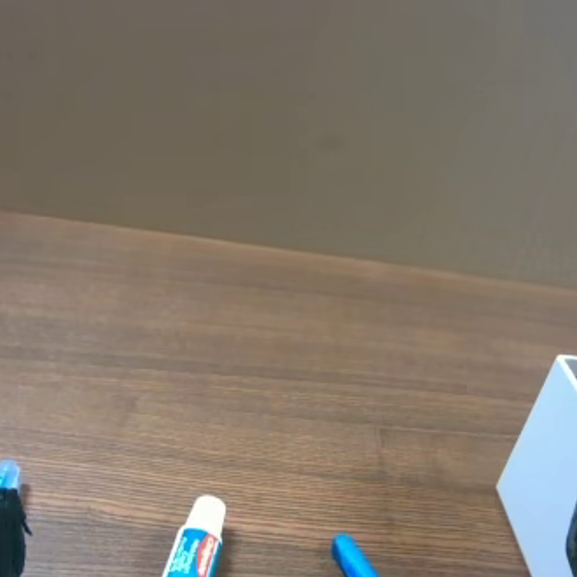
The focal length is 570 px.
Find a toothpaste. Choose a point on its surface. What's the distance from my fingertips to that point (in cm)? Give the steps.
Where the fingertips would meet: at (294, 517), depth ≈ 9.5 cm
Toothpaste: at (184, 576), depth ≈ 24.7 cm
Forward = object depth - fingertip depth = 24.7 - 9.5 = 15.2 cm
Right of the fingertips ≈ -5.0 cm
Down from the fingertips ≈ 8.0 cm
Total distance = √(forward² + right² + down²) = √(15.2² + (-5.0)² + 8.0²) = 17.9 cm
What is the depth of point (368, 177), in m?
0.582
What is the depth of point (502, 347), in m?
0.506
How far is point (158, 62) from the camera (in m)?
0.525
